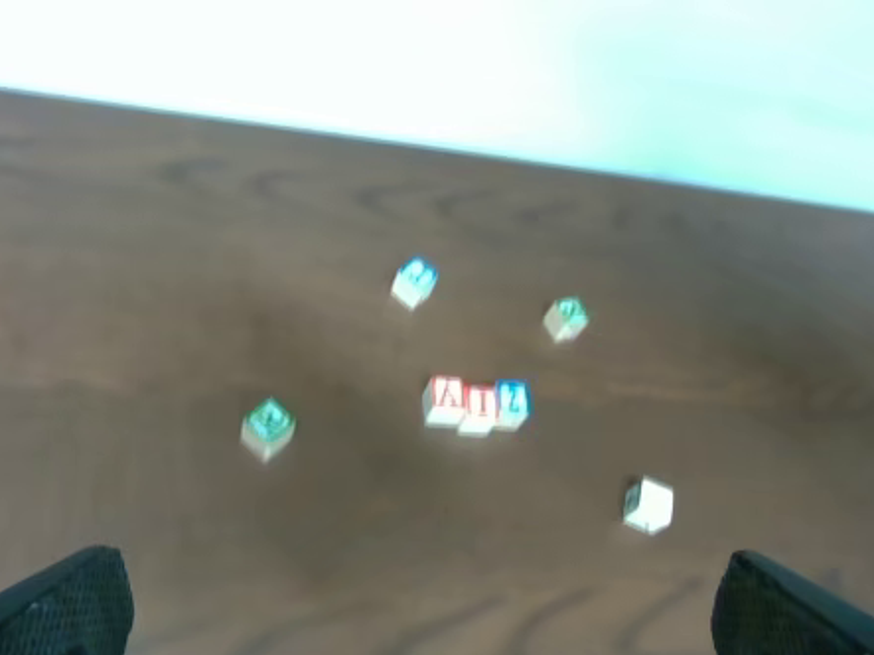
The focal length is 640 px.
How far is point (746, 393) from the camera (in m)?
0.70
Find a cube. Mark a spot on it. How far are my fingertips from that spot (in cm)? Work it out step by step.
Where the fingertips would meet: at (410, 582), depth: about 9.5 cm
Cube: at (652, 500), depth: about 55.6 cm
Ahead = object depth - fingertip depth = 55.6 - 9.5 = 46.1 cm
Right of the fingertips: about 20.6 cm
Down from the fingertips: about 9.2 cm
Total distance = sqrt(ahead^2 + right^2 + down^2) = sqrt(46.1^2 + 20.6^2 + 9.2^2) = 51.3 cm
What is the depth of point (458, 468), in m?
0.56
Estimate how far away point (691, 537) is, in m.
0.58
